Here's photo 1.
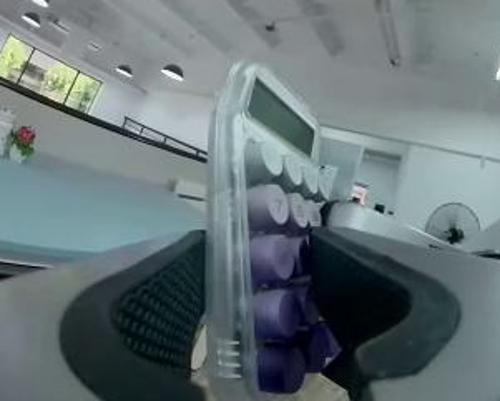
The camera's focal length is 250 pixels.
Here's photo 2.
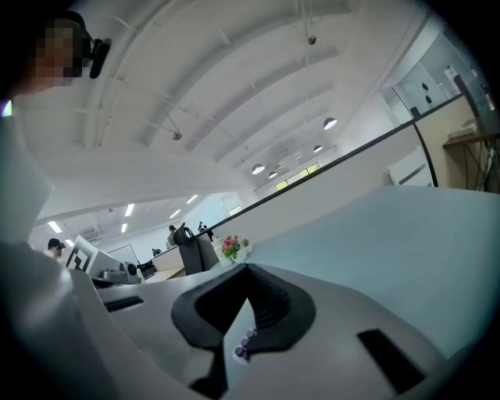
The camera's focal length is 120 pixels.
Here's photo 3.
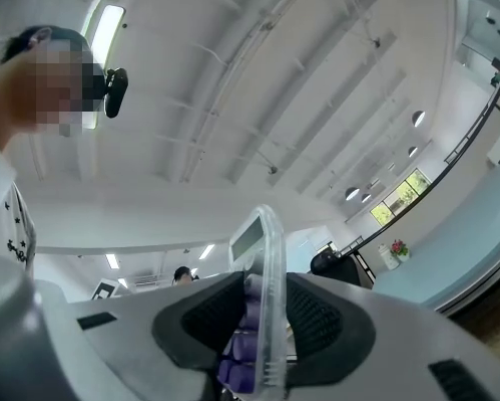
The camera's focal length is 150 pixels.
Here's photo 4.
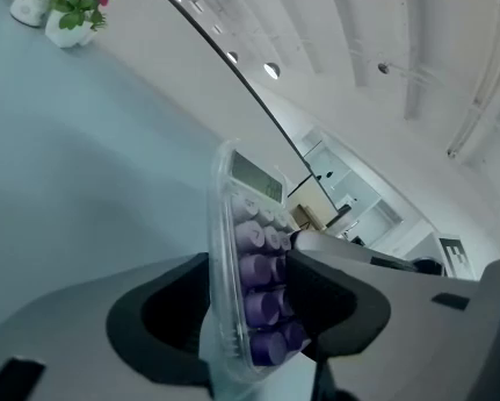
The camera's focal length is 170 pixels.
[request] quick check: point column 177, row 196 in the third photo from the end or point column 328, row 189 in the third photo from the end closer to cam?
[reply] point column 328, row 189 in the third photo from the end
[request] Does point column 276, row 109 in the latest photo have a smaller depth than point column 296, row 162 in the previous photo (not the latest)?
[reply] no
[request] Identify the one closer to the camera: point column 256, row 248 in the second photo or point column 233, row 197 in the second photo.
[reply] point column 256, row 248 in the second photo
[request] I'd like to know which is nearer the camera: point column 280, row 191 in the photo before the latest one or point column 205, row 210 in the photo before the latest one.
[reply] point column 205, row 210 in the photo before the latest one
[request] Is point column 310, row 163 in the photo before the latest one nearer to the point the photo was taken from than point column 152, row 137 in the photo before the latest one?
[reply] no
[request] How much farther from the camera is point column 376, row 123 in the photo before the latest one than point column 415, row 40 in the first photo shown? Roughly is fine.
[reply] 1.0 metres
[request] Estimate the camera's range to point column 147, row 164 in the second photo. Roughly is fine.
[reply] 2.1 metres
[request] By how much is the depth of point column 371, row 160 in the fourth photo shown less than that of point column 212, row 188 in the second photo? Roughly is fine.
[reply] 0.9 metres
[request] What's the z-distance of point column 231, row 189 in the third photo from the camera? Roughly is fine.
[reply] 3.3 metres
